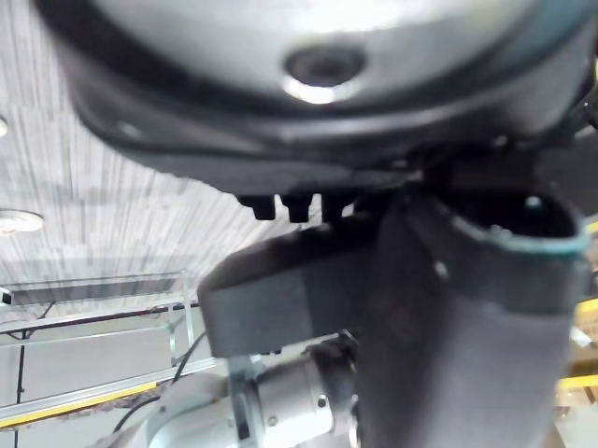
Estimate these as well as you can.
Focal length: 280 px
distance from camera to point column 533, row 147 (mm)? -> Approximately 56 mm.
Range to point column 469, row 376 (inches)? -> Approximately 1.9 in.
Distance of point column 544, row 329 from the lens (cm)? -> Approximately 4.3 cm.
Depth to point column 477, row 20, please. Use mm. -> Approximately 41 mm.
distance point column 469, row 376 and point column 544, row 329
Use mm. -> Approximately 14 mm.
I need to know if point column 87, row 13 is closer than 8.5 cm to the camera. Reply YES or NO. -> YES.
